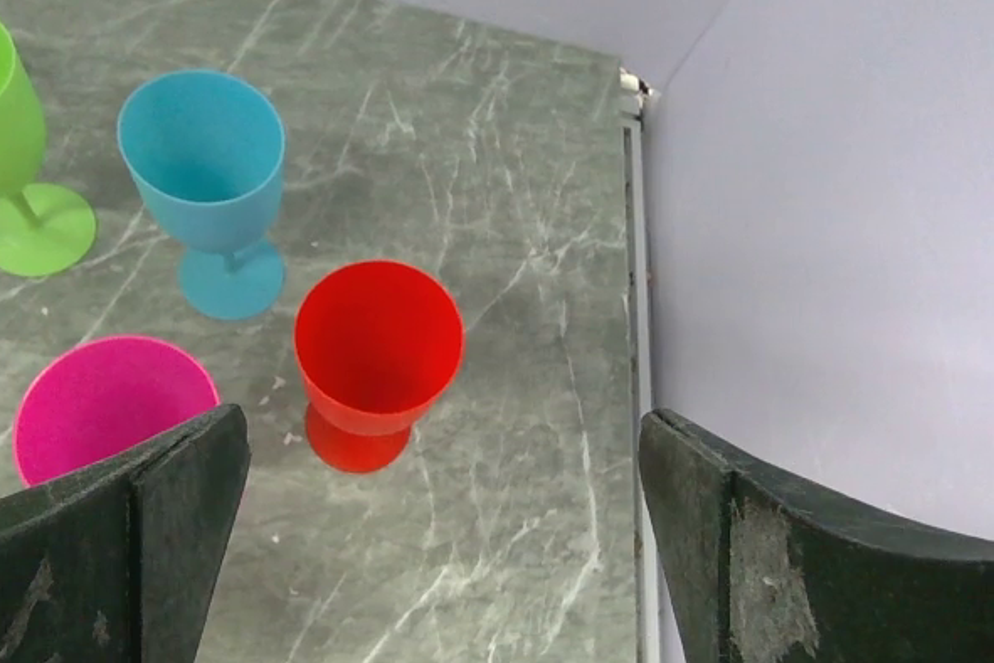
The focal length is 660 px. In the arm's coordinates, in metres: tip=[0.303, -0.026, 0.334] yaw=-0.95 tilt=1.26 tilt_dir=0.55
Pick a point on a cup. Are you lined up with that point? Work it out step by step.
Cup: pixel (110, 394)
Where the gripper would land, going straight down: (356, 535)
Offset right in the image ≈ -0.131 m
Offset up in the image ≈ 0.052 m
Image right, in the arm's axes = (cos(yaw), sin(yaw)) = (cos(-0.95), sin(-0.95)) = (0.582, -0.813)
Image up, in the arm's axes = (-sin(yaw), cos(yaw)) = (0.813, 0.582)
Move = offset right × image right + offset up × image up = -0.131 × (0.582, -0.813) + 0.052 × (0.813, 0.582) = (-0.034, 0.137) m
New position = tip + move = (0.303, -0.026) + (-0.034, 0.137) = (0.269, 0.111) m
Length of the move = √((-0.034)² + 0.137²) = 0.141 m
Lined up (within 0.02 m)? 0.141 ≥ 0.02, so no
